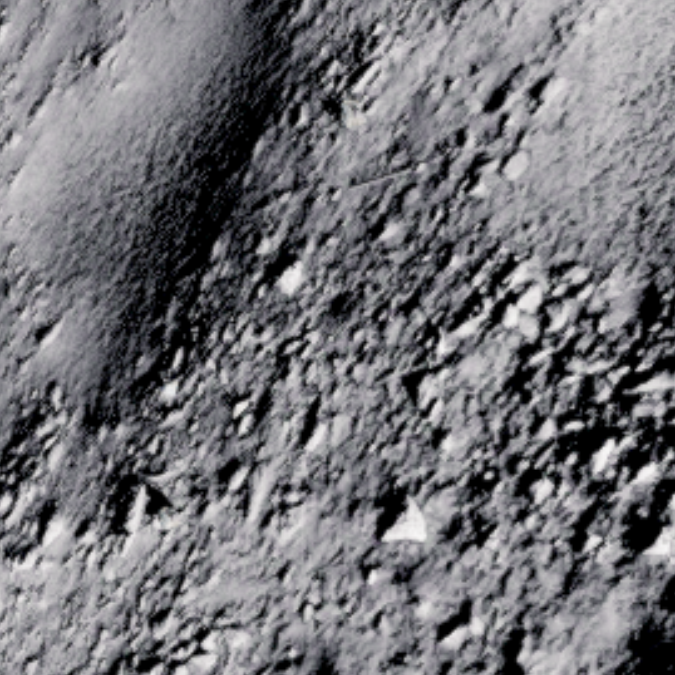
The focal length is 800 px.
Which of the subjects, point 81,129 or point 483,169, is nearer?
point 483,169

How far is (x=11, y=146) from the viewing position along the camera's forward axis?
2307 millimetres

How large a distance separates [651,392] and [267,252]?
72cm

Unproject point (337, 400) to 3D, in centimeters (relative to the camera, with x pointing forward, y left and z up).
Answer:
(132, 1, -11)

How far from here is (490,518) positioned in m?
1.11

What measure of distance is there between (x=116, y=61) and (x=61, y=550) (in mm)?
1290

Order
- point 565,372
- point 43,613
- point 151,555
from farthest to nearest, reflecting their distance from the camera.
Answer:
1. point 43,613
2. point 151,555
3. point 565,372

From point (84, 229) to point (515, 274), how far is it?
112cm

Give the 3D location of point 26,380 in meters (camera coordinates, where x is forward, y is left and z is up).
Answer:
(1.84, 0.76, -0.10)

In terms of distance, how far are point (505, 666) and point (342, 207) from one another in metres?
0.79

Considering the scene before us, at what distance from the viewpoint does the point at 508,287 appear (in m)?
1.23

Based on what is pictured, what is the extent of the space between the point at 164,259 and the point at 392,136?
0.55 m

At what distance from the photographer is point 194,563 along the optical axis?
1361mm

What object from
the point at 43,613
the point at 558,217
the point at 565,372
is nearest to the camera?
the point at 565,372

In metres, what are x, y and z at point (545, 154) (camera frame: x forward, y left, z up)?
(1.27, -0.29, 0.26)

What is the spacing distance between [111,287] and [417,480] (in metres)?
0.91

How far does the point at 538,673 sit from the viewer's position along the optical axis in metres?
1.01

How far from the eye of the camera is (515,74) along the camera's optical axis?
1.35 m

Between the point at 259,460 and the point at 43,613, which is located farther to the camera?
the point at 43,613

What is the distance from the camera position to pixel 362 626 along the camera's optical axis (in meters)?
1.15

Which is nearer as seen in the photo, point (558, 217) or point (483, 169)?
point (558, 217)

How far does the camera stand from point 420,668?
109 centimetres

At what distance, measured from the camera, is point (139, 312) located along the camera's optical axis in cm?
168
